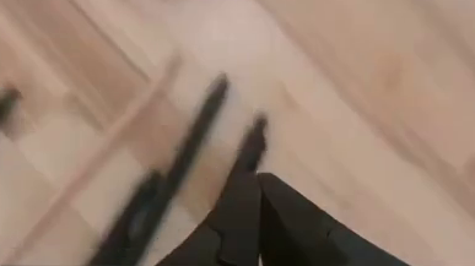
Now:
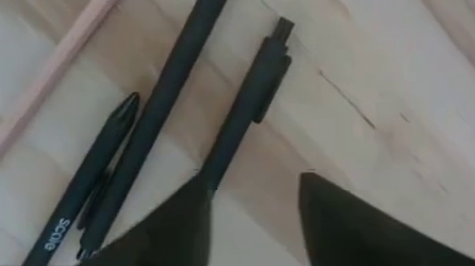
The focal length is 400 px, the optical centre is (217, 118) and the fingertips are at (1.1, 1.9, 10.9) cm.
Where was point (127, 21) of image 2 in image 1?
[153, 119]
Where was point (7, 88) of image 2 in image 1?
[62, 166]
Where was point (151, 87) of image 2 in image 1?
[168, 165]
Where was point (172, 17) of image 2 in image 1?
[185, 116]
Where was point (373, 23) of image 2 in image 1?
[322, 119]
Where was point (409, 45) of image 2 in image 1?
[348, 133]
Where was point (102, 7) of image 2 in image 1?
[136, 111]
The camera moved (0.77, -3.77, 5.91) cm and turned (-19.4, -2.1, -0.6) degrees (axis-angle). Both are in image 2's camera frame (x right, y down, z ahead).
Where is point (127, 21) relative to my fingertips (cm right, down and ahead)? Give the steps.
Same point in image 1: (153, 119)
Lens distortion: small
With the camera's turn undone = (153, 119) rotated by (19.4, 2.1, 0.6) degrees = (165, -22)
Parallax in y = -22 - 21 = -43 px
Pixels from centre = -22 - 118 = -140 px
Depth = (focal length × move down - pixels from centre × move ahead) / parallax = (400 × (-3.77) - (-140) × 5.91) / (-43) = (-1508 - (-827.4)) / (-43) = -680.6 / (-43) = 15.8 cm
Right of the camera = (x - centre x) × depth / focal length = (127 - 217) × 15.8 / 400 = -3.6 cm
Down from the camera = (y - centre y) × depth / focal length = (21 - 118) × 15.8 / 400 = -3.8 cm
Offset = (right, down, depth) - fingertips = (-3.6, -3.8, 15.8) - (1.1, 1.9, 10.9) = (-4.7, -5.7, 4.9) cm
Between the fingers? no
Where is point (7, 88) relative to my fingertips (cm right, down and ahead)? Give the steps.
Same point in image 1: (62, 166)
Lens distortion: small
With the camera's turn undone = (62, 166) rotated by (19.4, 2.1, 0.6) degrees = (76, 28)
Parallax in x = 76 - 7 = 69 px
Pixels from centre = 76 - 217 = -141 px
Depth = (focal length × move right - pixels from centre × move ahead) / parallax = (400 × 0.77 - (-141) × 5.91) / 69 = (308 - (-833.31)) / 69 = 1141.31 / 69 = 16.5 cm
Right of the camera = (x - centre x) × depth / focal length = (7 - 217) × 16.5 / 400 = -8.7 cm
Down from the camera = (y - centre y) × depth / focal length = (88 - 118) × 16.5 / 400 = -1.2 cm
Offset = (right, down, depth) - fingertips = (-8.7, -1.2, 16.5) - (1.1, 1.9, 10.9) = (-9.8, -3.1, 5.6) cm
Between the fingers? no
